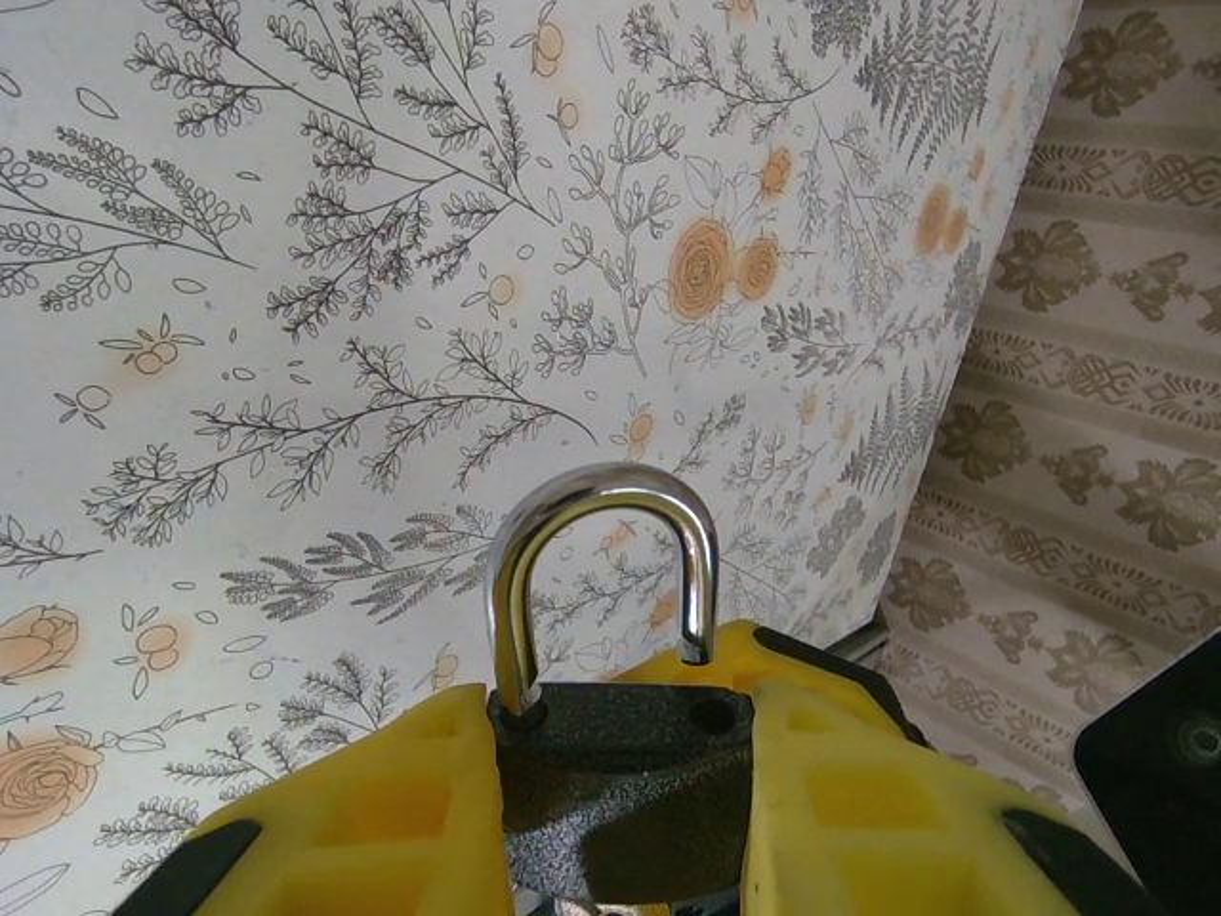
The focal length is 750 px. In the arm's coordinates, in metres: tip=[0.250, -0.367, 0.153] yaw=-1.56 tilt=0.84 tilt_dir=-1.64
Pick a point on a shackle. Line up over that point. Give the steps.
Shackle: at (596, 487)
Where the gripper would land: (198, 428)
Offset right in the picture ≈ -0.003 m
Offset up in the picture ≈ 0.036 m, after correcting for the viewing angle (in raw pixels, the point is below the landing spot)
Picture right, in the arm's axes = (cos(yaw), sin(yaw)) = (cos(-1.56), sin(-1.56)) = (0.011, -1.000)
Picture up, in the arm's axes = (-sin(yaw), cos(yaw)) = (1.000, 0.011)
Move = offset right × picture right + offset up × picture up = -0.003 × (0.011, -1.000) + 0.036 × (1.000, 0.011) = (0.036, 0.003) m
New position = tip + move = (0.250, -0.367) + (0.036, 0.003) = (0.286, -0.364) m
Length of the move = √(0.036² + 0.003²) = 0.036 m
Lined up before the move (within 0.02 m)? 0.036 ≥ 0.02, so no
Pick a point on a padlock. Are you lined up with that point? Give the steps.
Padlock: at (624, 777)
Where the gripper would land: (198, 428)
Offset right in the picture ≈ -0.010 m, after correcting for the viewing angle (in raw pixels, the point is right of the landing spot)
Offset up in the picture ≈ 0.006 m, after correcting for the viewing angle (in raw pixels, the point is below the landing spot)
Picture right, in the arm's axes = (cos(yaw), sin(yaw)) = (cos(-1.56), sin(-1.56)) = (0.011, -1.000)
Picture up, in the arm's axes = (-sin(yaw), cos(yaw)) = (1.000, 0.011)
Move = offset right × picture right + offset up × picture up = -0.010 × (0.011, -1.000) + 0.006 × (1.000, 0.011) = (0.006, 0.010) m
New position = tip + move = (0.250, -0.367) + (0.006, 0.010) = (0.256, -0.357) m
Length of the move = √(0.006² + 0.010²) = 0.012 m
Lined up (within 0.02 m)? 0.012 < 0.02, so yes
